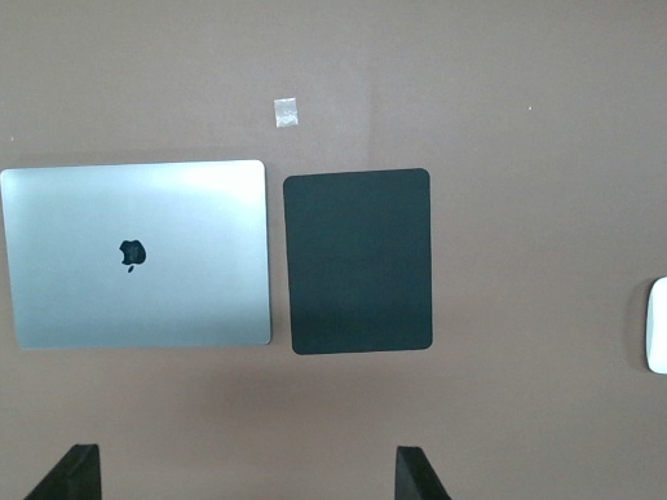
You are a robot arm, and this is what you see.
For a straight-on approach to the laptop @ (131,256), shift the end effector 0.16 metres left and 0.04 metres up.
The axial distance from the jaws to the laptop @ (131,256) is 0.41 metres.
